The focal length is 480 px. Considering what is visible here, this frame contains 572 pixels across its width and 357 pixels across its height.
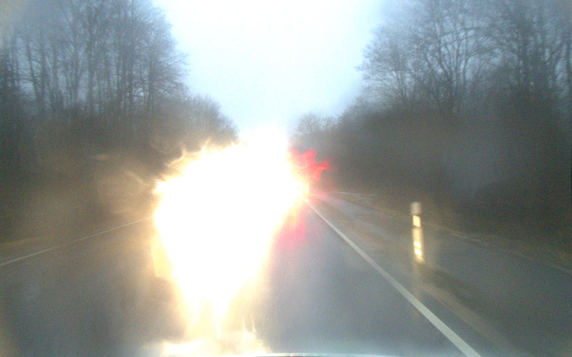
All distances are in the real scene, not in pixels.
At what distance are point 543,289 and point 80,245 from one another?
9.95 metres

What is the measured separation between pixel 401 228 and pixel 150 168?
135 feet

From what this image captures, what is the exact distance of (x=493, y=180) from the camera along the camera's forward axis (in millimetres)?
28737

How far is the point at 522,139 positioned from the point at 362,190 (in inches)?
1425

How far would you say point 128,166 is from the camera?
43.7 m

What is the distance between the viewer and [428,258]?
9.73 m

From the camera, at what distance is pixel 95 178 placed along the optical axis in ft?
116

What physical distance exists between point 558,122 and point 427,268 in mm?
19608

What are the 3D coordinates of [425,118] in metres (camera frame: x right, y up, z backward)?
(9.51, 3.84, -33.85)

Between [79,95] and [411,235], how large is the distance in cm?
2837

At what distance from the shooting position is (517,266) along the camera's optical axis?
9.23 m

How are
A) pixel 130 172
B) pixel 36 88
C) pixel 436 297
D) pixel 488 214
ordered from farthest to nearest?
pixel 130 172 → pixel 36 88 → pixel 488 214 → pixel 436 297

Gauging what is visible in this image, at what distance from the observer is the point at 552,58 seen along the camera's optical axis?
22.7 meters

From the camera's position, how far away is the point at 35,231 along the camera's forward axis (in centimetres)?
1869

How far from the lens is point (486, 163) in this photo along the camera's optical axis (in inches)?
866

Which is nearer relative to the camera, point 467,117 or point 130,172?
point 467,117

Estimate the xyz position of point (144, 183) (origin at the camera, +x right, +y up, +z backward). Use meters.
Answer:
(-12.14, -0.64, -39.78)

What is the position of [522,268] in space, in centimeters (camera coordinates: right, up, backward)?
(434, -165, -901)

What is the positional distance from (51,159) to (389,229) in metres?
25.8

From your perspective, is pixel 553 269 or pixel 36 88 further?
pixel 36 88

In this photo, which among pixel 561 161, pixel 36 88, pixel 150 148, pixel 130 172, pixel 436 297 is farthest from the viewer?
pixel 150 148

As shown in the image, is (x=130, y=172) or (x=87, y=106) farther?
(x=130, y=172)

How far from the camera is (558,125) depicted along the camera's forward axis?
2704 centimetres
